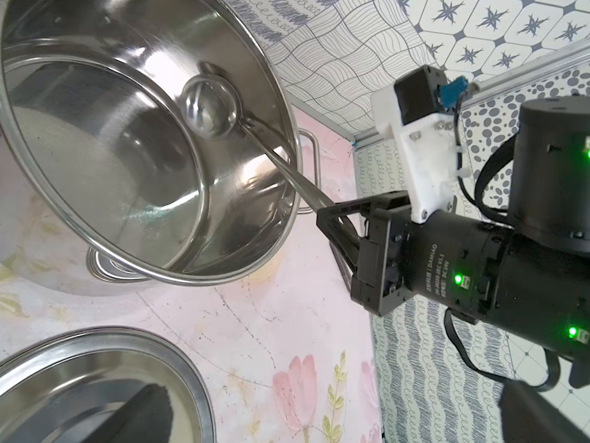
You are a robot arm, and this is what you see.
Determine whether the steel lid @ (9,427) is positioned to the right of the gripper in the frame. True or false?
false

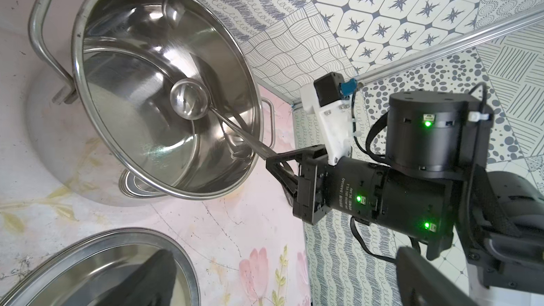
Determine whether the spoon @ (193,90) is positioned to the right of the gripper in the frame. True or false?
false

